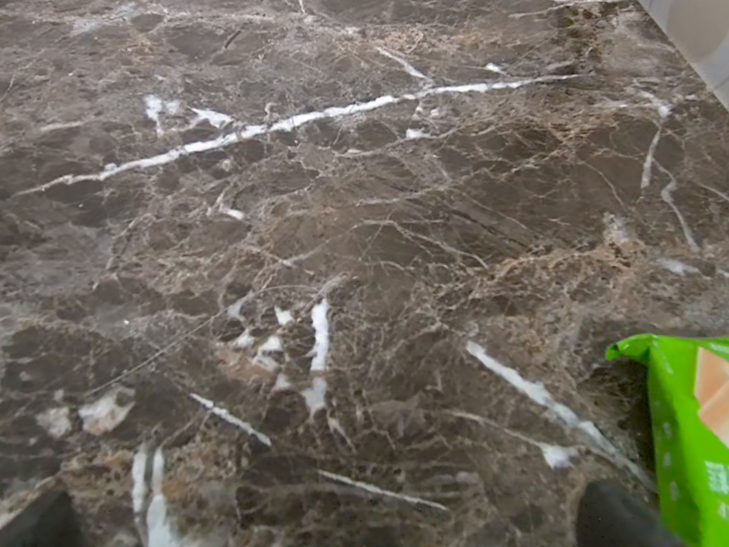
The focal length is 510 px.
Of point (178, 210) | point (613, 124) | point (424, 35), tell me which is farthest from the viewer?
point (424, 35)

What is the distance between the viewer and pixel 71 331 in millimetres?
171

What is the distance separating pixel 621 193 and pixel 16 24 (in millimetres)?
314

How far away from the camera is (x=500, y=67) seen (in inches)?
10.93

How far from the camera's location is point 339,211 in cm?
21.2

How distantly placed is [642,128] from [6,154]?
0.989 feet

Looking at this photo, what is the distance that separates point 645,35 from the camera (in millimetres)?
312

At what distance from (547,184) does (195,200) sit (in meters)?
0.16

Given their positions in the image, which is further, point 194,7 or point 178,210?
point 194,7

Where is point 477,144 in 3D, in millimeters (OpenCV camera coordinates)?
(53, -58, 244)

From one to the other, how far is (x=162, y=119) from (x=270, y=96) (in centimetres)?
5.3

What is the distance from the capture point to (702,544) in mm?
148

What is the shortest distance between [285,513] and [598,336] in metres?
0.13

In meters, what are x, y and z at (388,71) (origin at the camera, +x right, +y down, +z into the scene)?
(0.012, -0.100, 0.264)

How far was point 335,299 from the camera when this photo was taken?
0.19 metres

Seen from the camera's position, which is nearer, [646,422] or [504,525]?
[504,525]

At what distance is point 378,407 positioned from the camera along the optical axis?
0.570 feet

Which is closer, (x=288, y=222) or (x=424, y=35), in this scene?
(x=288, y=222)

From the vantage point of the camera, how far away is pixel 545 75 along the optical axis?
0.912 ft

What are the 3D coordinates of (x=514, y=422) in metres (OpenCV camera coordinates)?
(0.049, 0.045, 0.178)

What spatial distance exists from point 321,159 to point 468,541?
14.7 centimetres

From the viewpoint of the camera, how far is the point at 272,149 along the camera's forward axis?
8.88 inches

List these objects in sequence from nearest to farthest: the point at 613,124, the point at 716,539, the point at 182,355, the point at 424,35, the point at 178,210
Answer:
1. the point at 716,539
2. the point at 182,355
3. the point at 178,210
4. the point at 613,124
5. the point at 424,35
